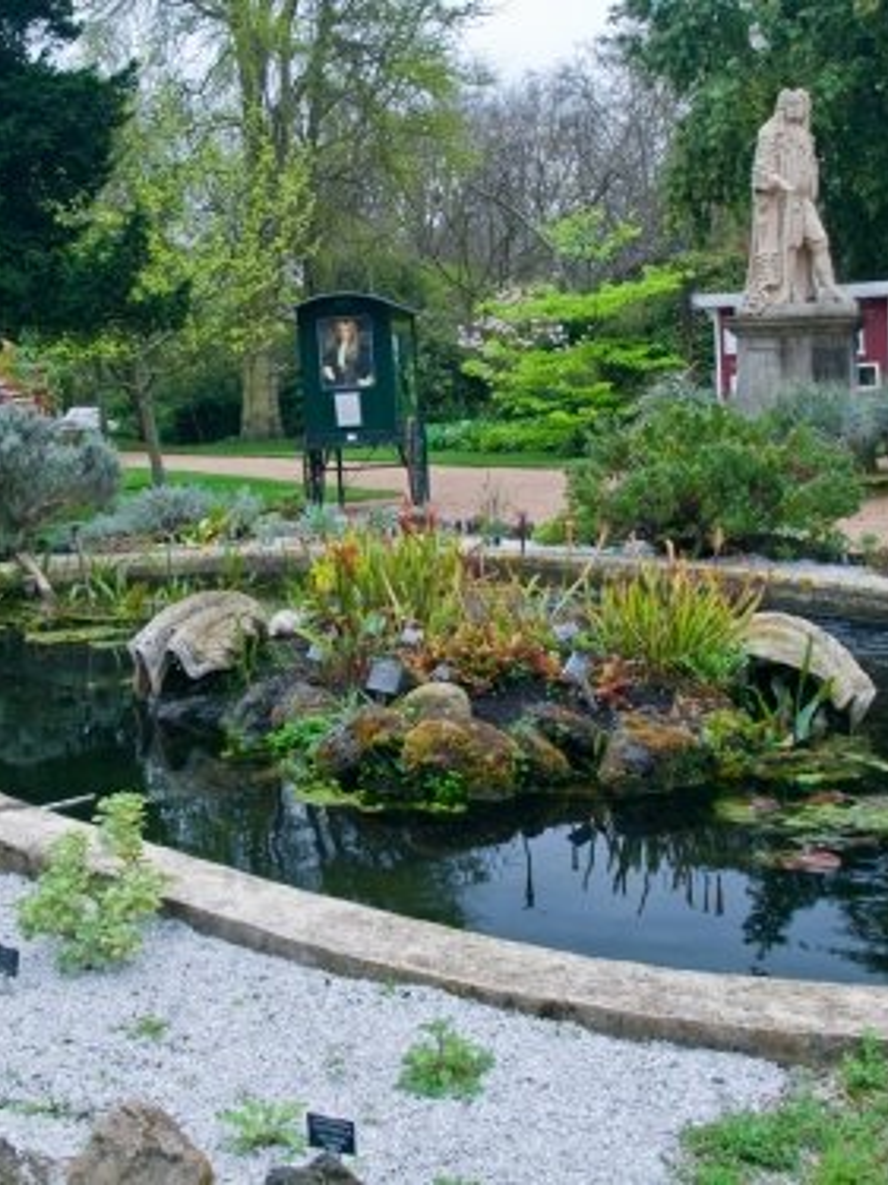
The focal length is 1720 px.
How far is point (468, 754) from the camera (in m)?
5.605
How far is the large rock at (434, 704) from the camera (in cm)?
596.9
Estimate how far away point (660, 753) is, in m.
5.633
